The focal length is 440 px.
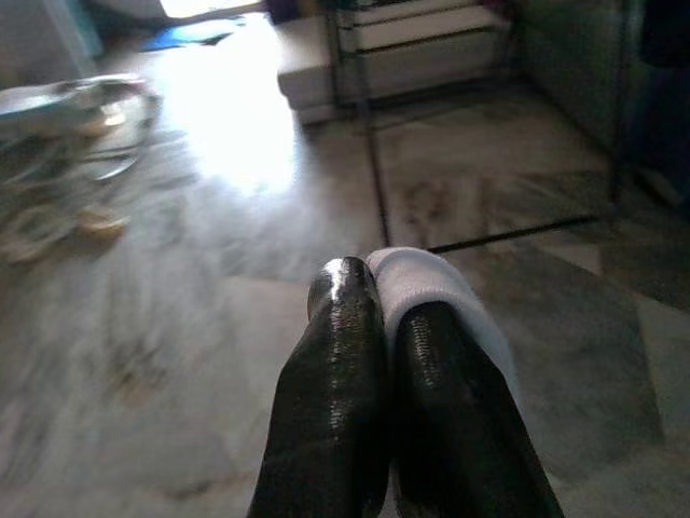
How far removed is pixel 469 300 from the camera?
72 mm

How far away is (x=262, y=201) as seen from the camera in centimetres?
125.1

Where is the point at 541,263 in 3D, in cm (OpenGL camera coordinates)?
(41.8, -1.3, -95.3)

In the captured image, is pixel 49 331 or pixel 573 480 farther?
pixel 49 331

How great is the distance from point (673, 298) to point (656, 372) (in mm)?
172

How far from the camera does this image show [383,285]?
81 mm

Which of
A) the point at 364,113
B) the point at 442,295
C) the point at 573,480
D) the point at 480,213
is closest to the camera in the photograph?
the point at 442,295

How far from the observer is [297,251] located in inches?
42.65

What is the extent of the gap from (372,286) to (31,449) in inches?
40.44

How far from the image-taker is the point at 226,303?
39.11 inches

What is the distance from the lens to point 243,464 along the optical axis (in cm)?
75.8

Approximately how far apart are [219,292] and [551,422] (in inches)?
28.82

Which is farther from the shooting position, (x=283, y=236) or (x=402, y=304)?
(x=283, y=236)

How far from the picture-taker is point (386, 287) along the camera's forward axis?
0.078 metres

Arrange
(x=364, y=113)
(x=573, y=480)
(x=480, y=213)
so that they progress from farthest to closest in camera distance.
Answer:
1. (x=480, y=213)
2. (x=364, y=113)
3. (x=573, y=480)

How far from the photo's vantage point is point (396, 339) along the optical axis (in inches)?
2.74

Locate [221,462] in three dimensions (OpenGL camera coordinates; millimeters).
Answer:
(-225, -359, -766)

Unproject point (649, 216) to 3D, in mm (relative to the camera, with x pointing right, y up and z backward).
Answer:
(694, 97, -1009)

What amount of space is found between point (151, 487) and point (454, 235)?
0.804 metres

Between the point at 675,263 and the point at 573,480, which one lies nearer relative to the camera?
the point at 573,480

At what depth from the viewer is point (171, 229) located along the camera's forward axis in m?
1.215

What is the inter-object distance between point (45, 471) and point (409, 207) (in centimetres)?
95.3

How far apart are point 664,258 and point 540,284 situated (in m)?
0.271
